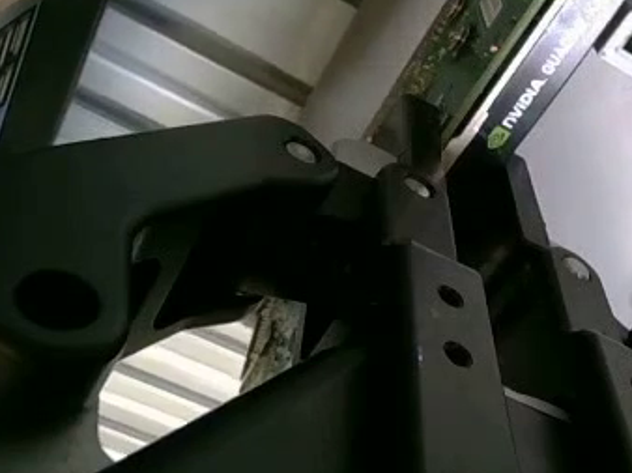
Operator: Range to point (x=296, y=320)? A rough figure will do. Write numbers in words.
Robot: Eleven centimetres
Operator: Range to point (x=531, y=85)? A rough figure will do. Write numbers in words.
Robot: Fourteen centimetres
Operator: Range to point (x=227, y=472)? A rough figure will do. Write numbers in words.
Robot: Six centimetres
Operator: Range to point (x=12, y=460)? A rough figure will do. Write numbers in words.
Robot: Seven centimetres
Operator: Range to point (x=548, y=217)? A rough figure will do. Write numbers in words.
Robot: Twenty-five centimetres
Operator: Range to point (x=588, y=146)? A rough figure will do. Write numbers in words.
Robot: Twenty-three centimetres
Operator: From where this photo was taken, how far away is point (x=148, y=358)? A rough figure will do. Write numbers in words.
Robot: Thirty-three centimetres
